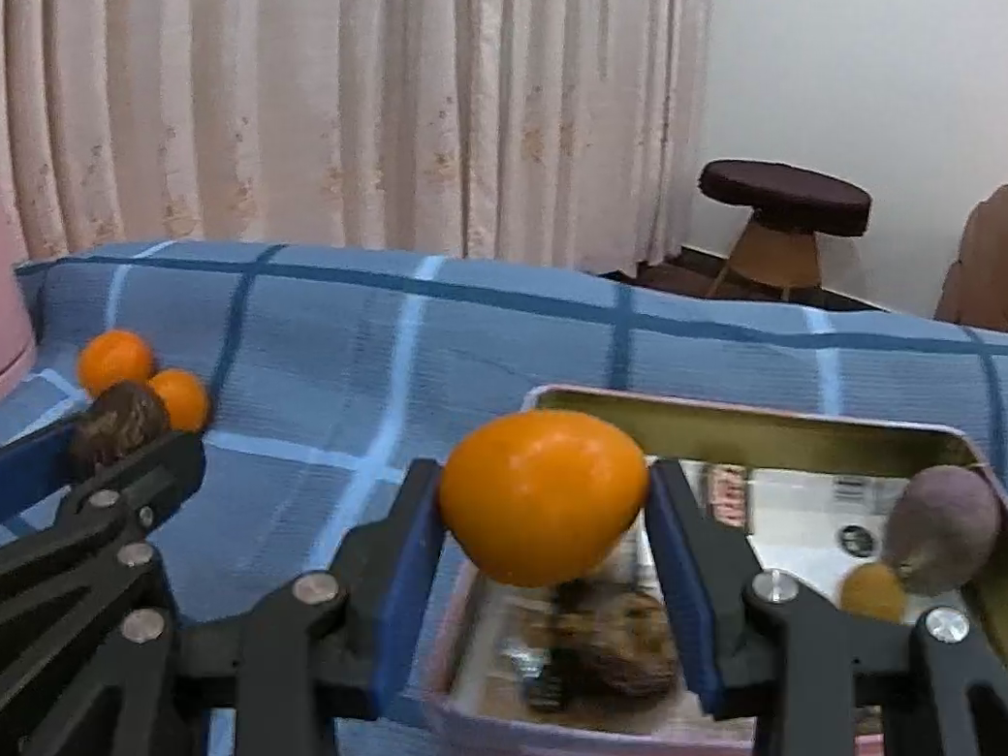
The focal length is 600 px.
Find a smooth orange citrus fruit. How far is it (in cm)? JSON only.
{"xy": [539, 491], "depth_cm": 10.1}
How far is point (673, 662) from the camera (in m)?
0.154
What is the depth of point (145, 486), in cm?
11.5
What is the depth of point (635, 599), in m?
0.170
